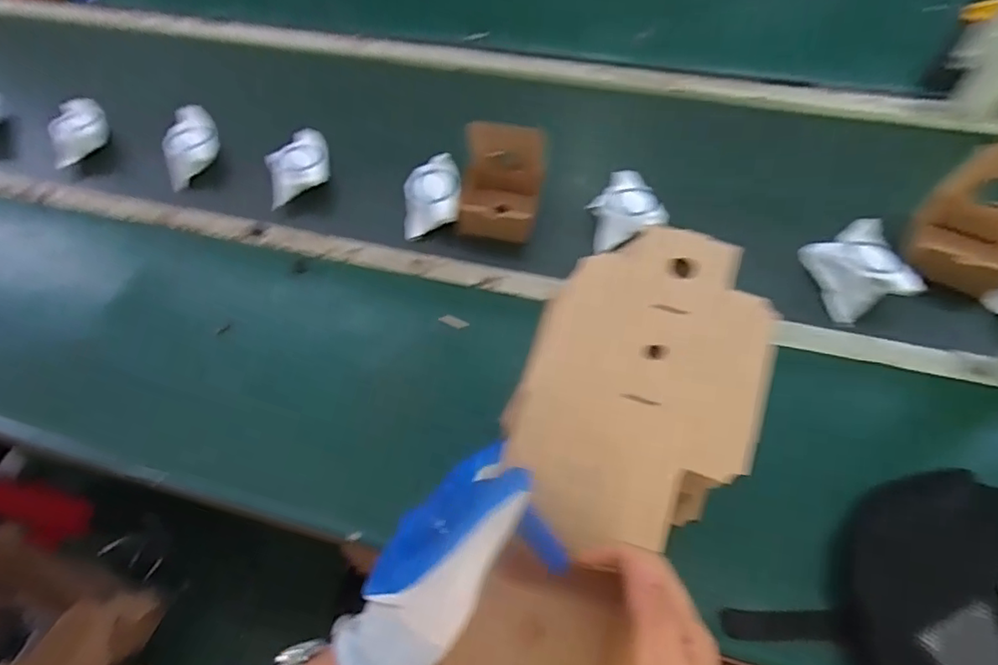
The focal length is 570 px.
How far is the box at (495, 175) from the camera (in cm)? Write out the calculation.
Endpoints: (501, 122), (501, 241)
Actual size ≈ 15.8 cm
Size in pixels = 241 − 122 = 119 px
Depth = focal length × actual size / size in pixels = 570 × 15.8 / 119 = 75.7 cm
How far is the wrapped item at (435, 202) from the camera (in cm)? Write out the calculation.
Endpoints: (447, 153), (405, 239)
Actual size ≈ 13.5 cm
Size in pixels = √((447 − 405)² + (239 − 153)²) = 96 px
Depth = focal length × actual size / size in pixels = 570 × 13.5 / 96 = 80.2 cm
